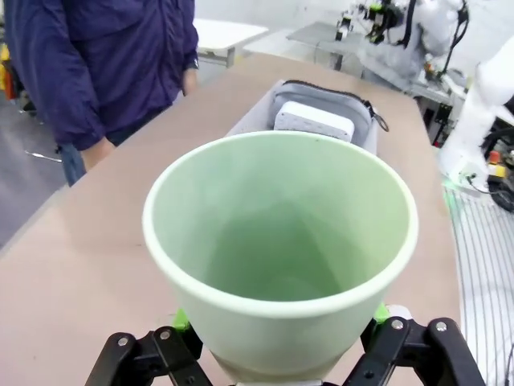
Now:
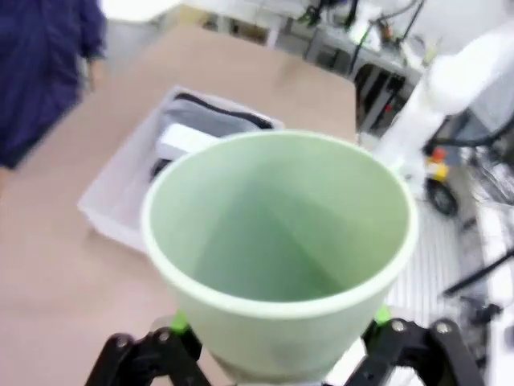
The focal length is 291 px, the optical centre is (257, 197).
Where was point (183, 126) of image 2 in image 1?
[296, 103]
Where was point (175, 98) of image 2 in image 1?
[284, 84]
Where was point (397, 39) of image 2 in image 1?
[439, 73]
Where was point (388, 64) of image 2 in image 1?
[434, 95]
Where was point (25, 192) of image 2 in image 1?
[138, 153]
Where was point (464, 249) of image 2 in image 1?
out of view
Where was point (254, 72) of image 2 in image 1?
[332, 87]
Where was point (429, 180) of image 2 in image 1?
[489, 181]
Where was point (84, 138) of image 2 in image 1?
[196, 120]
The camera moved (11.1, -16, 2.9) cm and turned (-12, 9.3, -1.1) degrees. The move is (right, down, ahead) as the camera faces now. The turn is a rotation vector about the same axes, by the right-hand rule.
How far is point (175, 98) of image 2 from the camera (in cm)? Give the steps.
Same point in image 1: (284, 84)
Lens distortion: too large to triangulate
Depth ≈ 43.9 cm
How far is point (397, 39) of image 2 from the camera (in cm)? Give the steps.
Same point in image 1: (439, 73)
Lens distortion: too large to triangulate
Depth ≈ 170.0 cm
